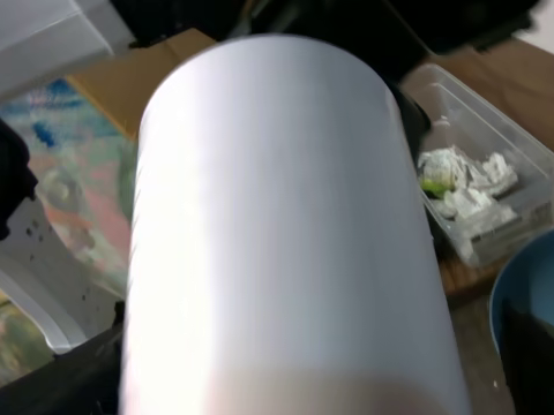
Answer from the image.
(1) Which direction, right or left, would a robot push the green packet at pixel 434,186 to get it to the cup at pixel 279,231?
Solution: left
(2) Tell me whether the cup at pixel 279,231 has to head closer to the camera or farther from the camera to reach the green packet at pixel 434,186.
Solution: farther
